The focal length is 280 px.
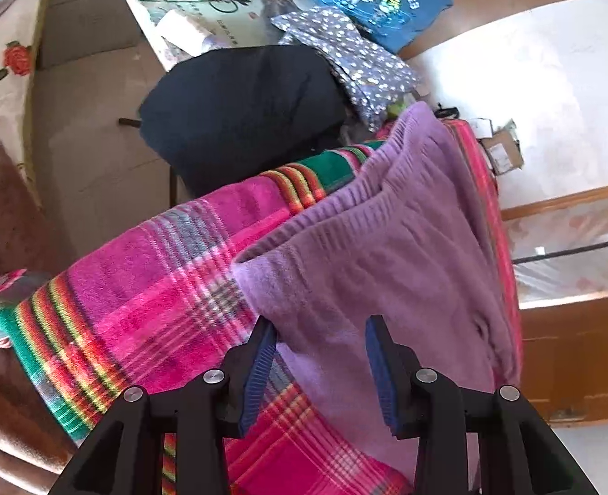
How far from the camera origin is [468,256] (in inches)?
10.10

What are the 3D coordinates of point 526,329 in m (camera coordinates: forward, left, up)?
(1.319, -1.411, -0.524)

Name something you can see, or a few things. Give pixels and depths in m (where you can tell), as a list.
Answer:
- table (252, 4)
- wooden cabinet (599, 355)
- black garment (243, 109): 0.254 m
- pink plaid blanket (158, 301): 0.101 m
- purple fleece garment (371, 246): 0.170 m

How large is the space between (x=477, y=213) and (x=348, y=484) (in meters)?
0.324

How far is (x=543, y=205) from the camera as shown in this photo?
1.029m

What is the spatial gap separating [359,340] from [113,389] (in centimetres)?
12.5

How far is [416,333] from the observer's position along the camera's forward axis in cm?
18.9

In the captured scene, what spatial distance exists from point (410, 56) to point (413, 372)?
5.220 feet

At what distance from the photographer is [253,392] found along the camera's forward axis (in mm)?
81

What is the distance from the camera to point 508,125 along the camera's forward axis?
982 mm

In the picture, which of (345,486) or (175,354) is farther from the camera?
(345,486)

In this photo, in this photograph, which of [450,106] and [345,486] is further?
[450,106]

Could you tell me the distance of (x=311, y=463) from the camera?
12.8 centimetres

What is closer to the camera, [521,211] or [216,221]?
[216,221]

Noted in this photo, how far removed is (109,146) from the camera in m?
0.647

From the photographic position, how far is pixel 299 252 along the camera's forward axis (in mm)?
135

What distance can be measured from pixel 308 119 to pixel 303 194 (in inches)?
7.55

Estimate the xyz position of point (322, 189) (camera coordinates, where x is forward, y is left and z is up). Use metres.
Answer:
(0.168, -0.011, 0.035)
